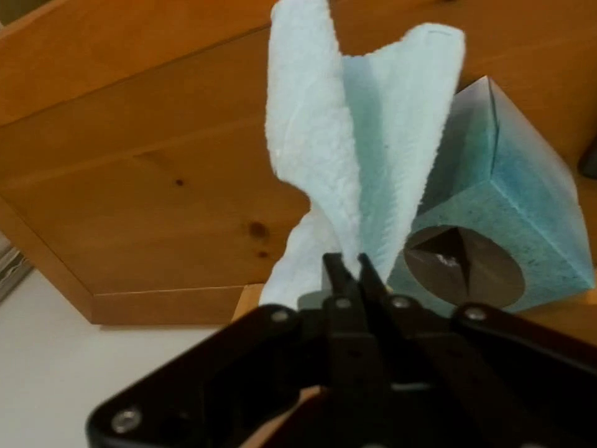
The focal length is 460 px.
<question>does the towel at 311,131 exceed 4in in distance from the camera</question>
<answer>Yes</answer>
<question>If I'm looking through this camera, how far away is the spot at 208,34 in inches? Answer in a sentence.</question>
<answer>It's 15.8in away.</answer>
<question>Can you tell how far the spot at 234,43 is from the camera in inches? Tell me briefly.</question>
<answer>About 15.8in from the camera.</answer>
